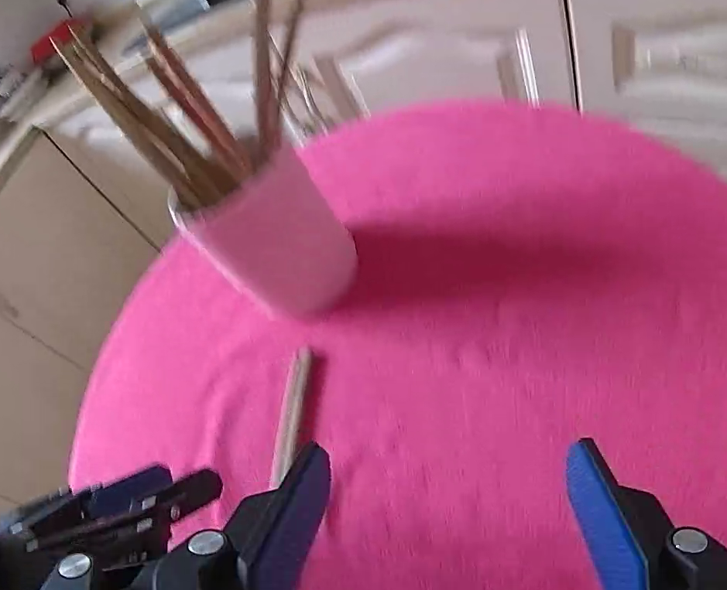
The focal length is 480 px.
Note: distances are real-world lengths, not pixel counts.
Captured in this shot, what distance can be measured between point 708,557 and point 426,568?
0.577 feet

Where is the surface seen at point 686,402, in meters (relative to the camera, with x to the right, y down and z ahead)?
(0.159, 0.053, 0.193)

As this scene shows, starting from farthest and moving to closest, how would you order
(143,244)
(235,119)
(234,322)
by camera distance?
(143,244) > (235,119) > (234,322)

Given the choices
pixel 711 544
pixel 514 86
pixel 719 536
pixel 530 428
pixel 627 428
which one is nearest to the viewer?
pixel 711 544

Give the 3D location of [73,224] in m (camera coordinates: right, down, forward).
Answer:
(-0.804, -0.201, 1.126)

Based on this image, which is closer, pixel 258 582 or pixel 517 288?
pixel 258 582

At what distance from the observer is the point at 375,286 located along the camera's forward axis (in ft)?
1.027

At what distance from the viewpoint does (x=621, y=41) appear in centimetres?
44.2

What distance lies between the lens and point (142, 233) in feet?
4.399

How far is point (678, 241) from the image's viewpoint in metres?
0.240

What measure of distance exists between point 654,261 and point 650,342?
0.177 feet

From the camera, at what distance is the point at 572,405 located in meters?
0.219

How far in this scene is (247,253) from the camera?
272 mm

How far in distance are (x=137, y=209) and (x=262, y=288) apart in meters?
1.111

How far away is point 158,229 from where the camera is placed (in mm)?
1292

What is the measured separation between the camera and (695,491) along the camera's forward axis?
16.8 cm

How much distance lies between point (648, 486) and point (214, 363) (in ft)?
0.954

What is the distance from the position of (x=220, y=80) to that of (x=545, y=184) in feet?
2.062

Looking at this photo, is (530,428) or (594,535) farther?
(530,428)

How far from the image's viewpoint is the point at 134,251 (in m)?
1.329

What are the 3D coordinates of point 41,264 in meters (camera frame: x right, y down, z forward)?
(-0.856, -0.095, 1.043)

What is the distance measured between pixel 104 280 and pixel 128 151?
0.432 meters
